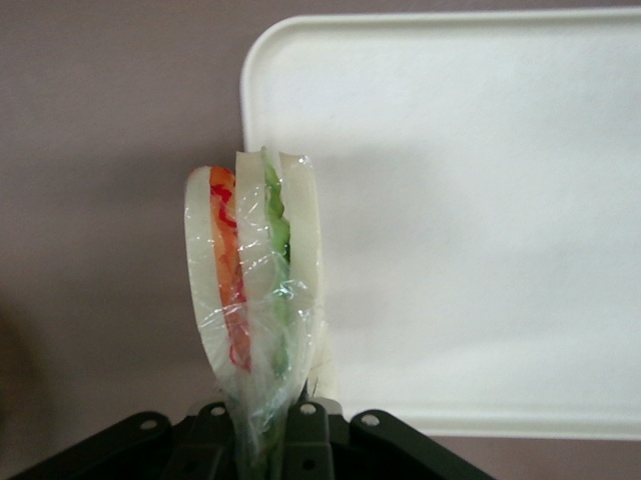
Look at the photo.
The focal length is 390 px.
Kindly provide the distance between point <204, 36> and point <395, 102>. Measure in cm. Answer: 11.0 centimeters.
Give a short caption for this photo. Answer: Gripper holding a wrapped sandwich by a white tray
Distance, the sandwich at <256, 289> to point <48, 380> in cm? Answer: 26.0 centimeters.
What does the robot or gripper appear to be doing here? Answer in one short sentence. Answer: It seems to be picking up or placing a wrapped sandwich beside a white tray.
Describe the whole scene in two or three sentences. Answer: A black gripper at the bottom of the view holds a sandwich in clear plastic wrap, with white bread and red-orange and green fillings. A white tray with rounded corners and a raised rim lies to the right, with nothing visible resting on it. The surface underneath is a plain brownish grey, and there is a dark, blurry shape at the lower left edge.
